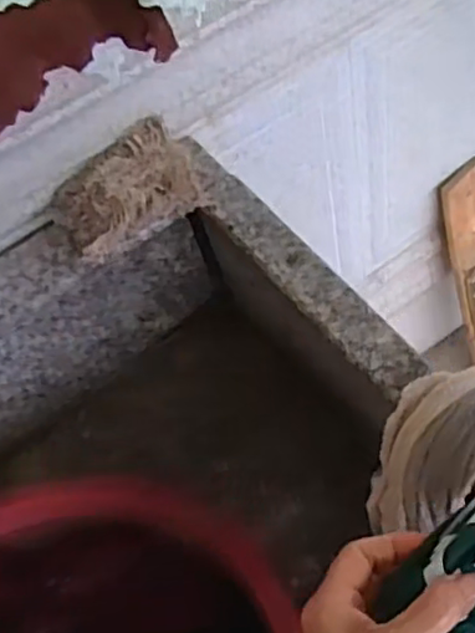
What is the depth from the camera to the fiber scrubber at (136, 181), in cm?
59.4
